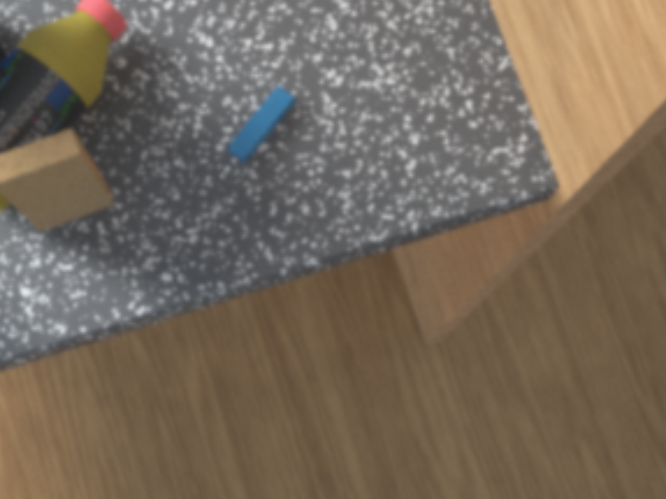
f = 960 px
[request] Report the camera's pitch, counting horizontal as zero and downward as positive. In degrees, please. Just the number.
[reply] 76
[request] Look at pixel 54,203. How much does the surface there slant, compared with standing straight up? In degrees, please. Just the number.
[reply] 0
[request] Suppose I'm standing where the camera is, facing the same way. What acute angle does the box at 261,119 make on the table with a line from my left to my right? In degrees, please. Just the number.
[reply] 52
